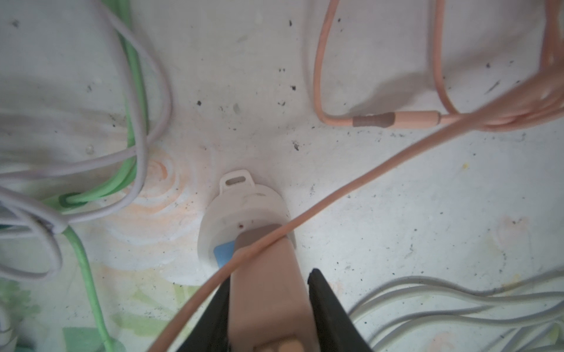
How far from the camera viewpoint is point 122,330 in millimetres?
140

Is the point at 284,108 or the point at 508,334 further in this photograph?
the point at 508,334

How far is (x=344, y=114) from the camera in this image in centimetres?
11.9

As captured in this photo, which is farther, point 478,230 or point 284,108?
point 478,230

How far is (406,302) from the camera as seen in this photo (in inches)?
6.93

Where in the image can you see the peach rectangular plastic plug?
(272, 289)

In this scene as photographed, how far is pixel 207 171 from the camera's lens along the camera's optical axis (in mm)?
116

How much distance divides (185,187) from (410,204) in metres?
0.156

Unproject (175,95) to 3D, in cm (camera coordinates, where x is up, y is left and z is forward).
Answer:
(3.6, 5.1, 10.3)

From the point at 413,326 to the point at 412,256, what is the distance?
0.075 meters

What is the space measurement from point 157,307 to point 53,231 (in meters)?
0.083

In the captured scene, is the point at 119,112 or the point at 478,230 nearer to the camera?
the point at 119,112

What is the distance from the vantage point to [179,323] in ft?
0.207

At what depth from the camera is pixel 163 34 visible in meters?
0.094

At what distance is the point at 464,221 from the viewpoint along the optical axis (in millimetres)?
159

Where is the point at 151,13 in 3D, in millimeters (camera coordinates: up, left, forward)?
(68, 57, 91)

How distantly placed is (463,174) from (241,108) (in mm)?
165

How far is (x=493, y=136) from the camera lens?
0.457 ft
